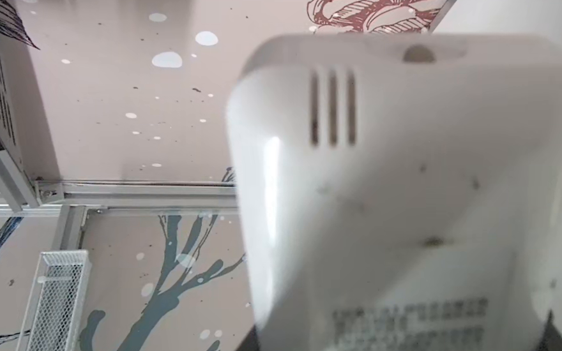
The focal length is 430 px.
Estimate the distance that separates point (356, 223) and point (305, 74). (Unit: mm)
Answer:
about 22 millimetres
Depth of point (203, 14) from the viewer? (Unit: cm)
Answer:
about 46.2 centimetres
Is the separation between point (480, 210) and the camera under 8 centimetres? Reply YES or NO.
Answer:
YES
